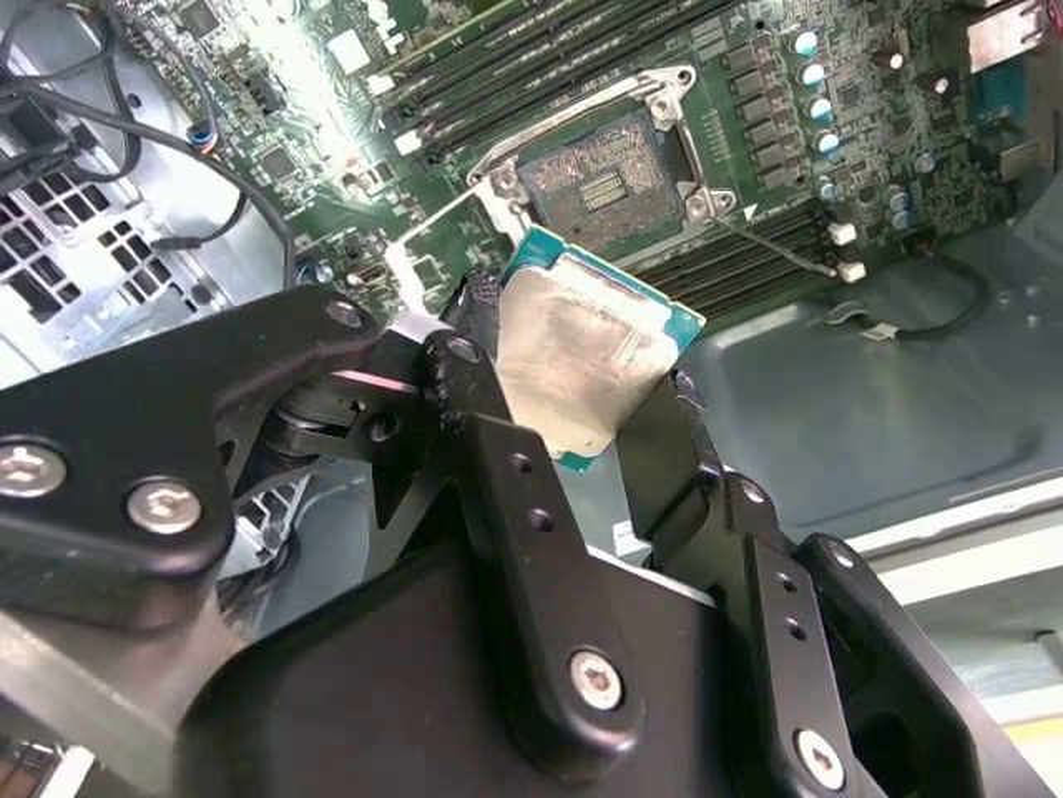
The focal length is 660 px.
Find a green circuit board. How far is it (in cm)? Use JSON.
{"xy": [326, 87], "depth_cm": 26.6}
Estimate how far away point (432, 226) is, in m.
0.300
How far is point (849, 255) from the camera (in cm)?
28.5
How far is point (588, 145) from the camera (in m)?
0.274
